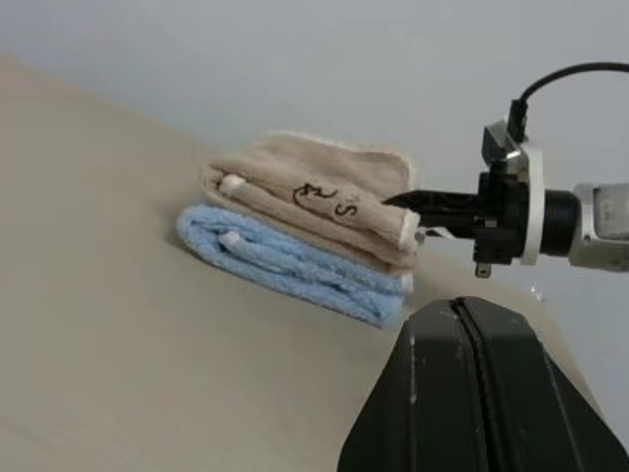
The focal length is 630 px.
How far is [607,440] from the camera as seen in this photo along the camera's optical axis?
61 mm

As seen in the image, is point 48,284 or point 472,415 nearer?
point 472,415

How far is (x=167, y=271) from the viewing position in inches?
15.04

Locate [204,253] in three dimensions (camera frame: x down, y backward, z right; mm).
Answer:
(12, -403, -68)

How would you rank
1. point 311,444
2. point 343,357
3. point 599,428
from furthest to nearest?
point 343,357 → point 311,444 → point 599,428

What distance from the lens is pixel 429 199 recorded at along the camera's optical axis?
43.4 cm

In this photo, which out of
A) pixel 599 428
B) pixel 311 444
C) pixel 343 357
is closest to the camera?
pixel 599 428

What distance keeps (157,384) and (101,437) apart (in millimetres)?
44

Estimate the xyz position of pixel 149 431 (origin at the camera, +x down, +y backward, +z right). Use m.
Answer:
(0.073, -0.237, -0.061)

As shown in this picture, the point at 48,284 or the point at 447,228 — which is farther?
the point at 447,228

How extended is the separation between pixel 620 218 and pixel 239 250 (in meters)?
0.241

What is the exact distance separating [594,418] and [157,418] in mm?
210

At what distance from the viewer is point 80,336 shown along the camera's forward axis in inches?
11.00

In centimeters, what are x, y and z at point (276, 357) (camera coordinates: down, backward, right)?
(6.5, -33.2, -2.0)

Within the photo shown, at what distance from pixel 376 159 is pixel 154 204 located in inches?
6.64

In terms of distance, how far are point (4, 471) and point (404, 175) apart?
338 millimetres

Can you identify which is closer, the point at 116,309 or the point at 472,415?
the point at 472,415

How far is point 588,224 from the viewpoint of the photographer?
38.8cm

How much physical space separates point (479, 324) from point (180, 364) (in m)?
0.229

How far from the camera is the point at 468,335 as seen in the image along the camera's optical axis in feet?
0.252

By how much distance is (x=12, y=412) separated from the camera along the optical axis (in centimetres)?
22.0

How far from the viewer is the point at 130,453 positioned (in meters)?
0.223

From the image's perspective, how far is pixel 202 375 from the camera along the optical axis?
286 millimetres
